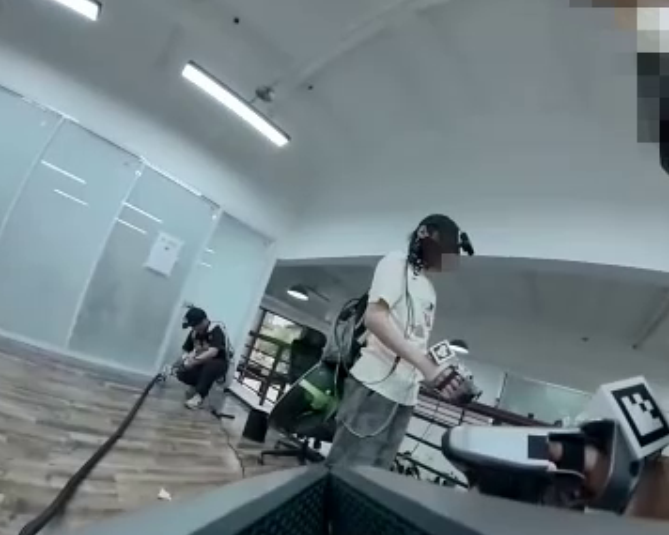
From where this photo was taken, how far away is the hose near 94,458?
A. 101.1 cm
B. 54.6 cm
A.
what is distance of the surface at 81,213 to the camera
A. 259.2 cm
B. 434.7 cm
A.
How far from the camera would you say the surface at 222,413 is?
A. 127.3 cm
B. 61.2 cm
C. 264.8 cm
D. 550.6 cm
C.
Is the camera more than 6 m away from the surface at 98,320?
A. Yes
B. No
B.
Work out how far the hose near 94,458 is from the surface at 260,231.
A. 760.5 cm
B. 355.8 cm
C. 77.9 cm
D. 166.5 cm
B.
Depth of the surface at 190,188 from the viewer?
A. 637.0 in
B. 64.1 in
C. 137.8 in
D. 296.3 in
C.
